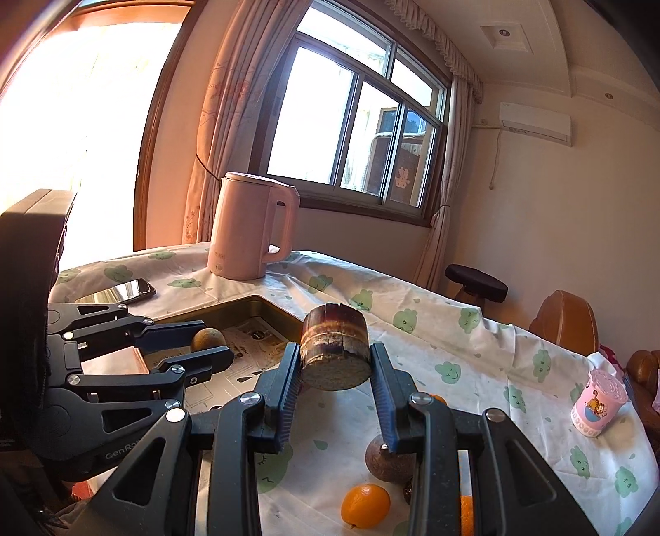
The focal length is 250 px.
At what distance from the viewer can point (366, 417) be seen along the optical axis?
243 millimetres

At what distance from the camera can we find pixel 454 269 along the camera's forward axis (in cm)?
197.1

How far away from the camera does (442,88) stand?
1.796m

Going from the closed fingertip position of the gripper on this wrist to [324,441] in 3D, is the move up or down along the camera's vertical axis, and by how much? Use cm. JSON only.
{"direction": "down", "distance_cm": 11.1}

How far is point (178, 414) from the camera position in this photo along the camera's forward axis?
0.209ft

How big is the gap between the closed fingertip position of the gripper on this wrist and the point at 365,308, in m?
0.357

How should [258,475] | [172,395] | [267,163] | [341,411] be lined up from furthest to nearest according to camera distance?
[267,163] > [341,411] > [258,475] > [172,395]

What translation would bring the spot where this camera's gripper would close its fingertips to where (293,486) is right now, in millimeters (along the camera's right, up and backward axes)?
(-33, -125, -24)

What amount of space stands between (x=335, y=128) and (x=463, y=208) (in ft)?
5.330

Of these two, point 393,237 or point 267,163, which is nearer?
point 267,163

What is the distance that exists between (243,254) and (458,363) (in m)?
0.453

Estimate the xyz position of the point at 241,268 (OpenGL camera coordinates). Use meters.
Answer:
(-0.189, 0.032, -0.503)

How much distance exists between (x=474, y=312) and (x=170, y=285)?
0.584 meters

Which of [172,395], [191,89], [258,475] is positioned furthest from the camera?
[191,89]

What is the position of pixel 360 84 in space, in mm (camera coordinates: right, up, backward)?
(187, 1343, -1305)

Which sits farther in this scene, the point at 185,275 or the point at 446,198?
the point at 446,198

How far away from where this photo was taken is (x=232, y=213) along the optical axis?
462 mm

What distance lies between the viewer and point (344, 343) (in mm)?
103

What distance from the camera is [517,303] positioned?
196.3 centimetres

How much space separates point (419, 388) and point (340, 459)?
0.498 feet

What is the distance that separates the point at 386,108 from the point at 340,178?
77.5 cm

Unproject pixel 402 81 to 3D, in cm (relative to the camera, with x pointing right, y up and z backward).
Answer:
(60.1, 175.6, -160.4)

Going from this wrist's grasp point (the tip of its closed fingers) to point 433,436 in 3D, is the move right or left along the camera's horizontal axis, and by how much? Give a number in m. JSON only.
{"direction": "right", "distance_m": 0.027}

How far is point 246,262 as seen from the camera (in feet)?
1.651

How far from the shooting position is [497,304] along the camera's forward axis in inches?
83.57

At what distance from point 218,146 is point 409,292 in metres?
0.949
